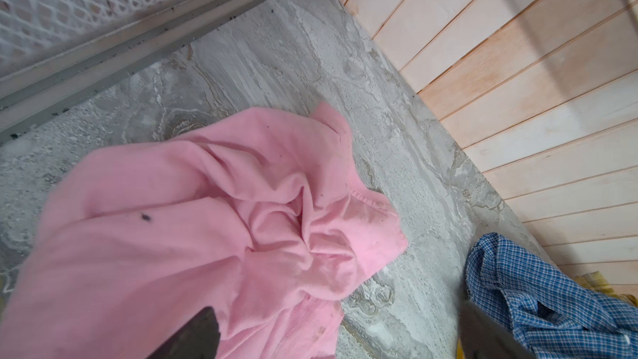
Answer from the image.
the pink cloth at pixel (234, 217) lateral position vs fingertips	8 centimeters left
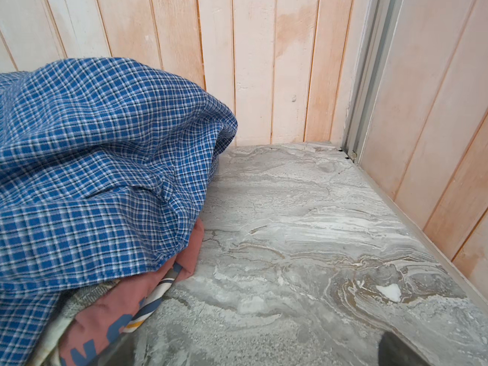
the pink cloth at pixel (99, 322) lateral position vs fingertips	10 centimeters left
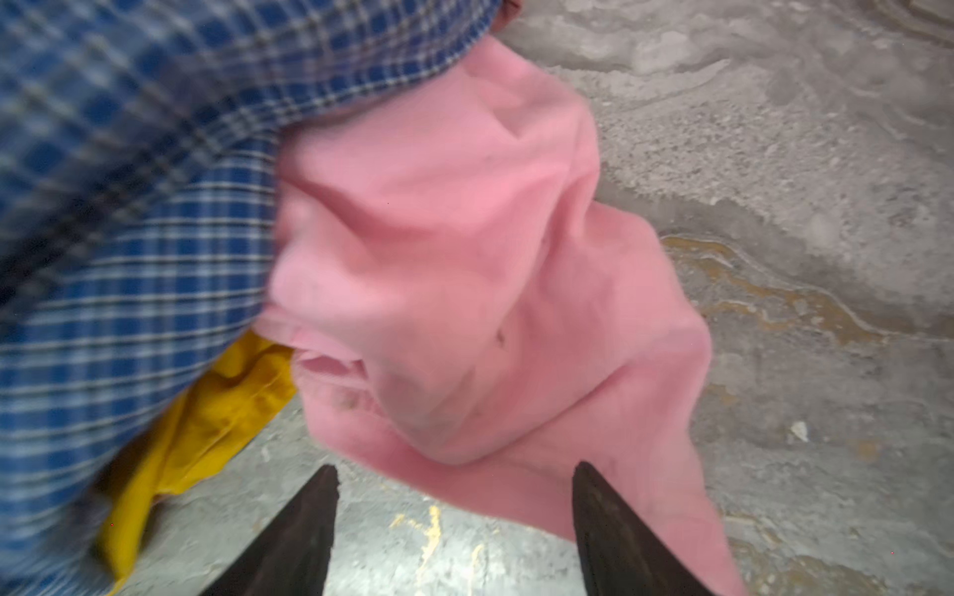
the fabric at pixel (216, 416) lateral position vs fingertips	9 centimeters left
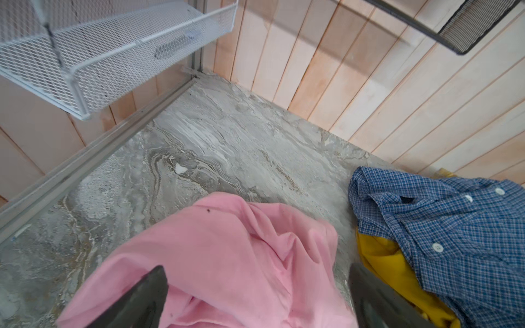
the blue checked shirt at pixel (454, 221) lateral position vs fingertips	32 centimeters right
